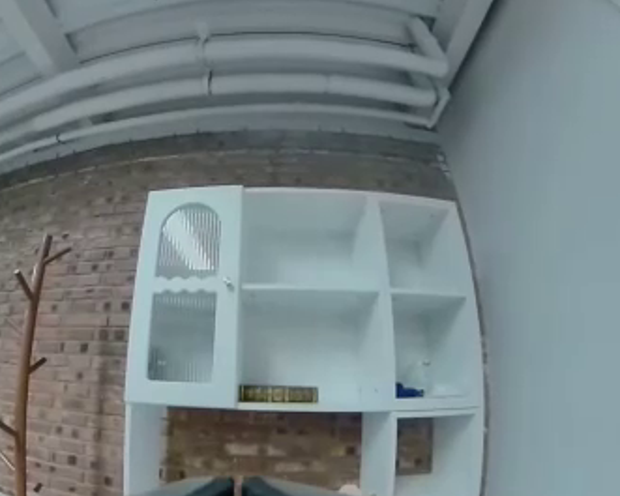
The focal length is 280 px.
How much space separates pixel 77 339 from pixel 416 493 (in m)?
1.344

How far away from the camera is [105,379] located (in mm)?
800

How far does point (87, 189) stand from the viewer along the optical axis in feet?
3.926

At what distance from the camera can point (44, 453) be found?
59.0 centimetres

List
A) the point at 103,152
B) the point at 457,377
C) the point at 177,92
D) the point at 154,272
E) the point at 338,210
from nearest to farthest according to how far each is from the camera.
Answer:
the point at 154,272 < the point at 457,377 < the point at 338,210 < the point at 177,92 < the point at 103,152

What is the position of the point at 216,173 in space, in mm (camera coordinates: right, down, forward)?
(-419, -365, 1314)

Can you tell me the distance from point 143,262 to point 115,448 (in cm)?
72.2

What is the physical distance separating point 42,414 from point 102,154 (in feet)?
4.474

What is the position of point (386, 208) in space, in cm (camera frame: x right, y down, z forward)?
(25.2, -13.3, 98.8)

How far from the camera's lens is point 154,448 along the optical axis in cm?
63.9

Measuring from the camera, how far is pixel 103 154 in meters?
1.321

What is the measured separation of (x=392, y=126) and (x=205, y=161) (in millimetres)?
1024

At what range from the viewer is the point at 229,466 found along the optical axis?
74.4cm

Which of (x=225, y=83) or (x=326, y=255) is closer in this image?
(x=326, y=255)

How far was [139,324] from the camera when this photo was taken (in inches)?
25.00

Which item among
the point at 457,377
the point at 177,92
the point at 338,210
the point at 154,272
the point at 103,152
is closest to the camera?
the point at 154,272

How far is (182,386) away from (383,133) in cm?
156.3

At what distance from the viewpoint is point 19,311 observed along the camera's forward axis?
0.849 m

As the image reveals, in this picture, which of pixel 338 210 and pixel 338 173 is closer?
pixel 338 210

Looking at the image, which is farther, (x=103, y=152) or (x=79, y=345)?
(x=103, y=152)

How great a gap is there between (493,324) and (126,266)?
1561mm

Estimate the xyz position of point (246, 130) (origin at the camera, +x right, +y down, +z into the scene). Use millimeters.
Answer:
(-303, -623, 1480)

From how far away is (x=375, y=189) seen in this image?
1.397 meters
